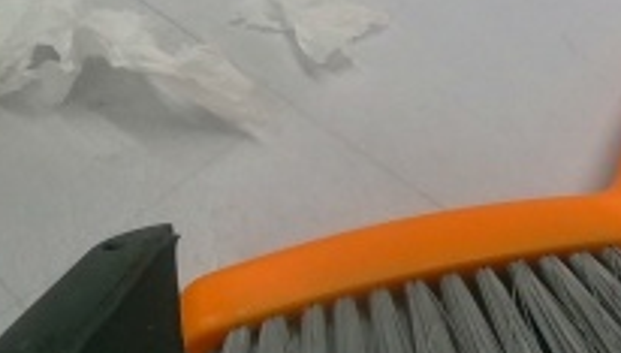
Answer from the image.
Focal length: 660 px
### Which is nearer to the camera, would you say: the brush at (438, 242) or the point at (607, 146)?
The brush at (438, 242)

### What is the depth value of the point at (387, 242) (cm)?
14.6 cm

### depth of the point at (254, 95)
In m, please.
0.200 m

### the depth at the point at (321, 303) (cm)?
13.9 cm

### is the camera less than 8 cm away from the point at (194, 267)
Nope

